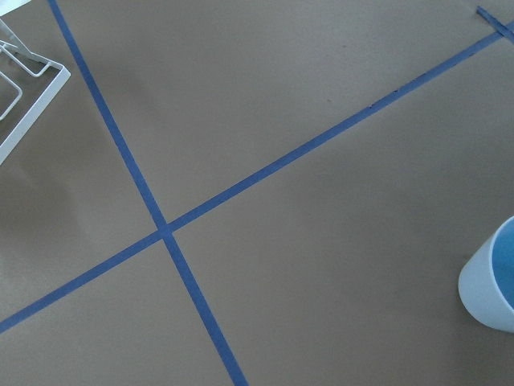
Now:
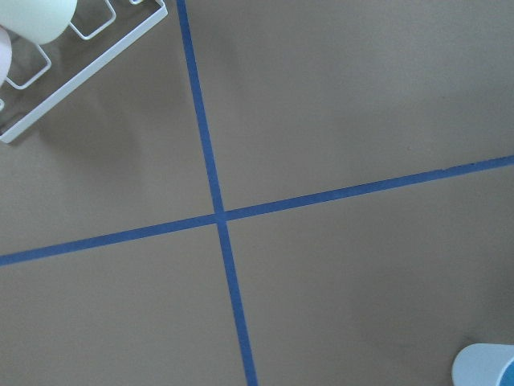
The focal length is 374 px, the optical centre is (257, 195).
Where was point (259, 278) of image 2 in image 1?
[222, 277]
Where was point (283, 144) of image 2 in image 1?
[207, 141]
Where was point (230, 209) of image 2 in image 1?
[173, 220]
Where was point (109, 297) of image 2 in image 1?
[69, 355]
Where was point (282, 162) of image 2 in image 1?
[211, 157]
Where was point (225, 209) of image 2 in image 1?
[167, 222]
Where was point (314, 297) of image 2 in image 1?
[286, 274]
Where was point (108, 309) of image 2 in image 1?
[71, 369]
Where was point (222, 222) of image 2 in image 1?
[167, 235]
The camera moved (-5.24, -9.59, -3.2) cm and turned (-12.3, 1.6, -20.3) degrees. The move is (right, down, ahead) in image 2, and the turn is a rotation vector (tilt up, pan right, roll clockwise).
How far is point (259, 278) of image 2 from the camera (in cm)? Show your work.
Same point in image 1: (222, 277)
Lens distortion: small
Without the rotation = (222, 277) rotated by (12.3, -1.6, 20.3) degrees = (200, 179)
Disparity in y = 179 − 278 = -99 px
Pixels from centre = 179 − 195 = -16 px
Depth = (focal length × move down − pixels from centre × move ahead) ÷ disparity = (374 × (-9.59) − (-16) × (-3.2)) ÷ (-99) = (-3586.66 − 51.2) ÷ (-99) = -3637.86 ÷ (-99) = 36.7 cm
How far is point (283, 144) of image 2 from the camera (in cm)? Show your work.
Same point in image 1: (207, 141)
Lens distortion: small
Without the rotation = (207, 141) rotated by (12.3, -1.6, 20.3) degrees = (231, 39)
Disparity in y = 39 − 144 = -105 px
Pixels from centre = 39 − 195 = -156 px
Depth = (focal length × move down − pixels from centre × move ahead) ÷ disparity = (374 × (-9.59) − (-156) × (-3.2)) ÷ (-105) = (-3586.66 − 499.2) ÷ (-105) = -4085.86 ÷ (-105) = 38.9 cm
